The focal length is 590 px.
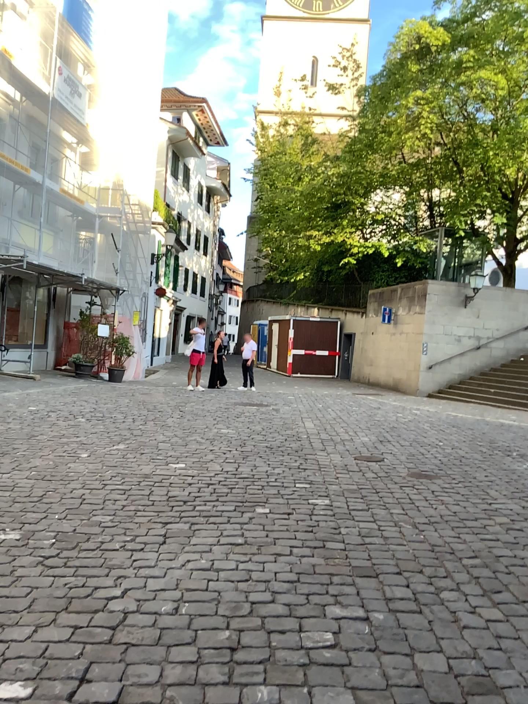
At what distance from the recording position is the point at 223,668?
2.25 metres

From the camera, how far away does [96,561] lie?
10.6 feet

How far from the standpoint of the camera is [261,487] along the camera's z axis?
497 centimetres

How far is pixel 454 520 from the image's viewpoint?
14.2ft

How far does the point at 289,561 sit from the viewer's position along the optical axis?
3.37 m

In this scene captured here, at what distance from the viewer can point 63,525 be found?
150 inches

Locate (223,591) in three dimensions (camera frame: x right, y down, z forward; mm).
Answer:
(-201, 1233, 2922)

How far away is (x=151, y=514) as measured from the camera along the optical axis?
13.6 ft

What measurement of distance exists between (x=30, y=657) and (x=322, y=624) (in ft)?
4.02

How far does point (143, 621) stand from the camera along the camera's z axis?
2.58 meters

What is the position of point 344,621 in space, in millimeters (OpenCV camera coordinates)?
(369, 1265, 2670)

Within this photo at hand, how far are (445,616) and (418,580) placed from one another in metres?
0.41

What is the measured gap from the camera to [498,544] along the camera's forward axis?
151 inches

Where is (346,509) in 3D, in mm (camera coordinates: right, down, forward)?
(638, 1256, 4469)
